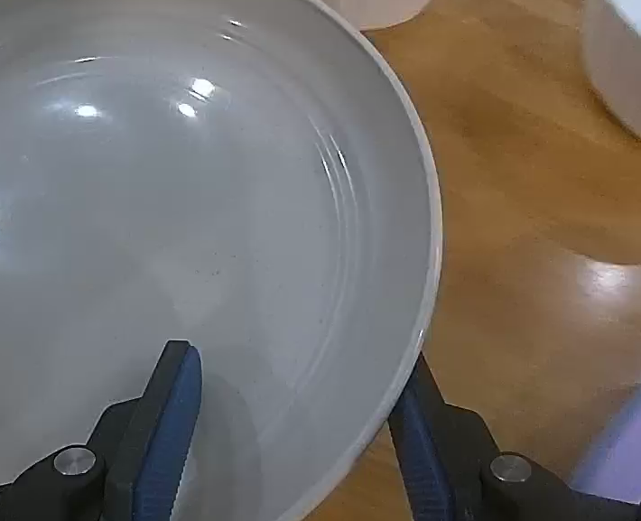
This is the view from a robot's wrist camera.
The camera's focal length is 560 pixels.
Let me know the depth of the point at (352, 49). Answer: Approx. 0.148 metres.
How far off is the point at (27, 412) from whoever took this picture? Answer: Approx. 0.130 metres.
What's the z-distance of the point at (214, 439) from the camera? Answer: Approx. 0.124 metres.
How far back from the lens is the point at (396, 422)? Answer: Approx. 0.108 metres.
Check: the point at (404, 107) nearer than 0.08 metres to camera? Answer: No.
